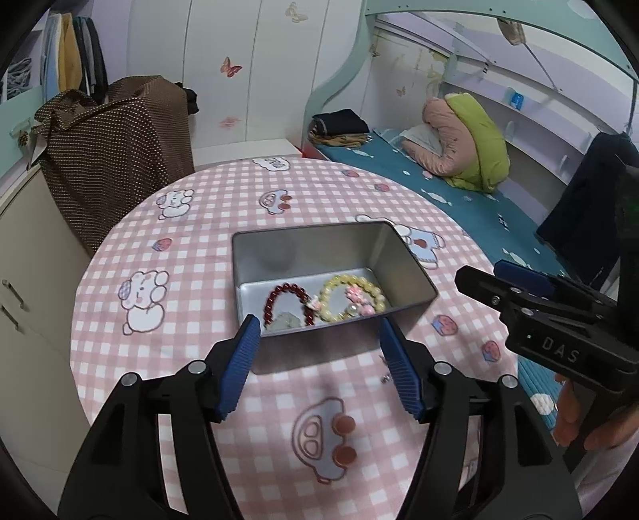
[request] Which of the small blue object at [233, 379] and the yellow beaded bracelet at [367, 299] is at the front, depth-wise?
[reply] The small blue object
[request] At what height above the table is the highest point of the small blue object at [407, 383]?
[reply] ~118 mm
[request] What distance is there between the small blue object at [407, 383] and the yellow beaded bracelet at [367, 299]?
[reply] ~163 mm
